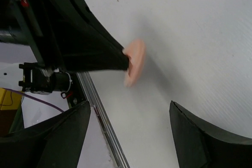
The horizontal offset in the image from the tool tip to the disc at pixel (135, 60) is 0.5 cm right.
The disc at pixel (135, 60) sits 17.2 cm from the camera.
